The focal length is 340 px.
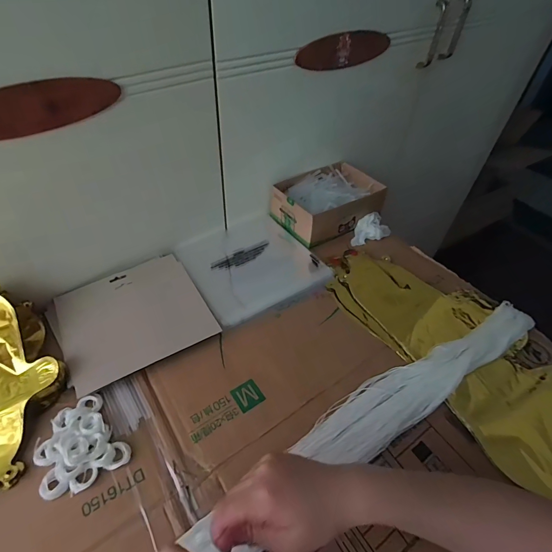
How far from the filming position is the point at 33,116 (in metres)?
0.35

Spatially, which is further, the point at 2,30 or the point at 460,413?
the point at 2,30

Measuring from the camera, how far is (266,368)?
1.491 ft

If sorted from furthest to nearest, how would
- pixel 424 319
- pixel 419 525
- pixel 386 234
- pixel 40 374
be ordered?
1. pixel 386 234
2. pixel 424 319
3. pixel 40 374
4. pixel 419 525

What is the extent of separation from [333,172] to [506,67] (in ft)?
2.02

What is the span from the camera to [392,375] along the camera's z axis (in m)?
0.45

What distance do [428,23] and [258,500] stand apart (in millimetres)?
776

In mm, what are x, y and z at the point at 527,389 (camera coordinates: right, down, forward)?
(325, 148, 466)

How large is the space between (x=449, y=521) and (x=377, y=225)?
46.9 centimetres

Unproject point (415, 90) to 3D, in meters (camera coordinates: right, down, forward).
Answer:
(0.291, -0.390, 0.724)

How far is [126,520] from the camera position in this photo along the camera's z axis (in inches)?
13.13

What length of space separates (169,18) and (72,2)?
17.0 centimetres

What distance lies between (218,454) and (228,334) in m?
0.16

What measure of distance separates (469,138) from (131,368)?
1.22m

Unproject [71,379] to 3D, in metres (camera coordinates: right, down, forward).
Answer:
(-0.261, 0.131, 0.416)

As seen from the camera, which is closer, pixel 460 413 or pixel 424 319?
pixel 460 413

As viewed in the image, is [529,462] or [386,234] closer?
[529,462]

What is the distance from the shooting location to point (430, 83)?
102.3 cm

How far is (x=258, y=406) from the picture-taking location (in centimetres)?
42.0

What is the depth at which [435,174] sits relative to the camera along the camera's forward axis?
127.6 cm

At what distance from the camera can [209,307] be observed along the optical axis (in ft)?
1.67

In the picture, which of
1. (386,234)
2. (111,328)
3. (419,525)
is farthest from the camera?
(386,234)

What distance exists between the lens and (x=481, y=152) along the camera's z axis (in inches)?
46.15
